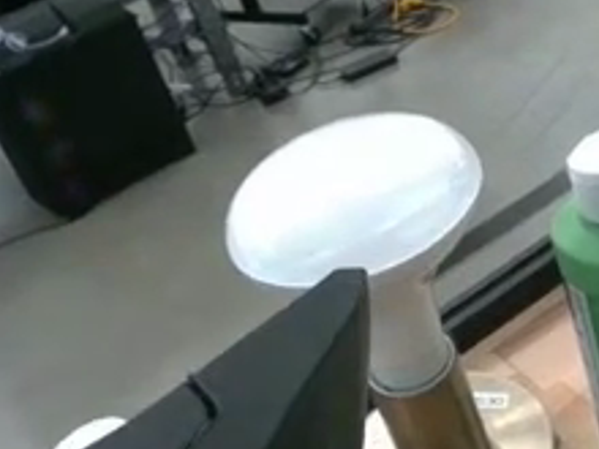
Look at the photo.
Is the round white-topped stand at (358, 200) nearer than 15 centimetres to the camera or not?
no
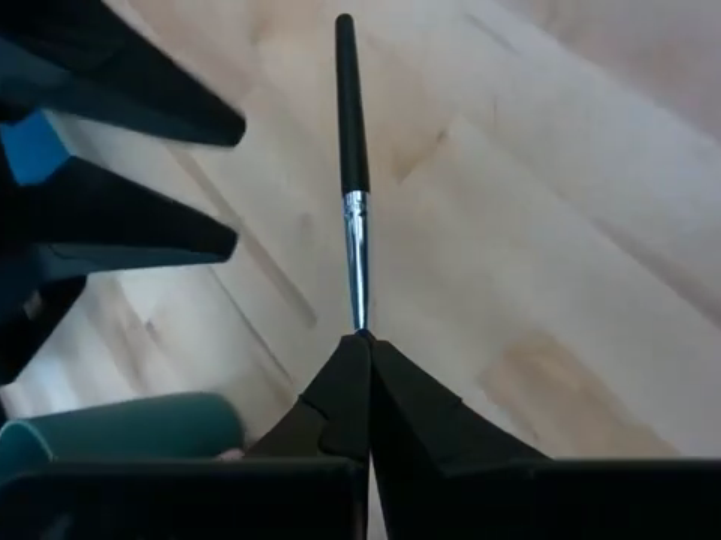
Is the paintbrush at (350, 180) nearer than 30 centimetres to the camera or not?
yes
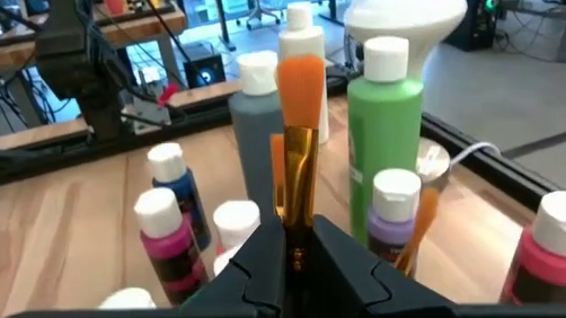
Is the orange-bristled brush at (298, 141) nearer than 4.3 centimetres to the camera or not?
no
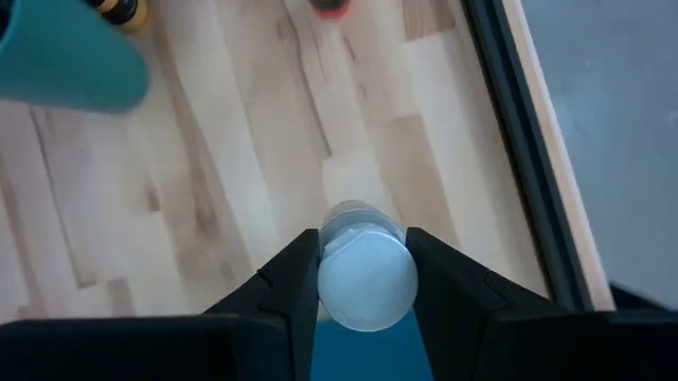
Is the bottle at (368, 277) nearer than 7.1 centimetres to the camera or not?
no
